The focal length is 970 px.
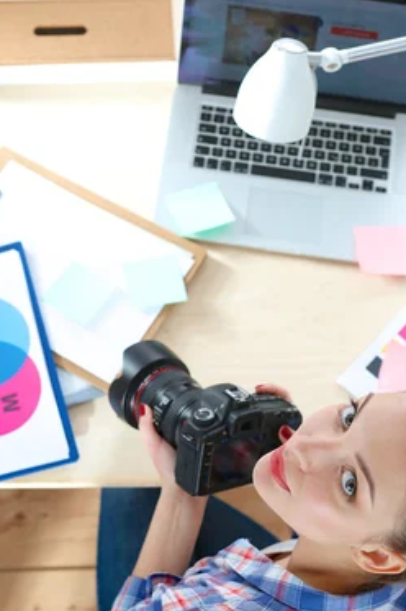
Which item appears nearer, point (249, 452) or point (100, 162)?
point (249, 452)

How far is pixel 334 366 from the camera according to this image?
1.23 m

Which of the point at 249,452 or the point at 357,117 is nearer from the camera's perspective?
the point at 249,452

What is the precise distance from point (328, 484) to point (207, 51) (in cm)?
65

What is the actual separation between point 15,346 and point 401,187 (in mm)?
564

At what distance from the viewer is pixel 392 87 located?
133 centimetres

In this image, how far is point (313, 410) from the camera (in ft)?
3.95

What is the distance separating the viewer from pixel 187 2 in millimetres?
1245

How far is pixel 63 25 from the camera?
137cm

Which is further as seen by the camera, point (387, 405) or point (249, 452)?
point (249, 452)

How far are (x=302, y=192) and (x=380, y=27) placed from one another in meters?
0.24

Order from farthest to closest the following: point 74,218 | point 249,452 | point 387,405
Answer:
point 74,218 > point 249,452 > point 387,405

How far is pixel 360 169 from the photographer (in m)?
1.34

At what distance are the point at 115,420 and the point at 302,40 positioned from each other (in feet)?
1.84

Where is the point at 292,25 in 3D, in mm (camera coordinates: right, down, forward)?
(116, -366, 1271)

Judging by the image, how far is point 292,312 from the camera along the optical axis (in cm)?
126

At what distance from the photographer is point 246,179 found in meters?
1.32

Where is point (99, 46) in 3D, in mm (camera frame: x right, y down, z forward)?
(-146, -362, 1359)

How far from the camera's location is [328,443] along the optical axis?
3.12 ft

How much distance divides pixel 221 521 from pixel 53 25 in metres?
0.74

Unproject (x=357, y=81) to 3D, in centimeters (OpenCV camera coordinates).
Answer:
(21, -31, 132)

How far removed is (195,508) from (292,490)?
9.3 inches

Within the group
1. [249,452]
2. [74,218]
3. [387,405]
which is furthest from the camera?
[74,218]
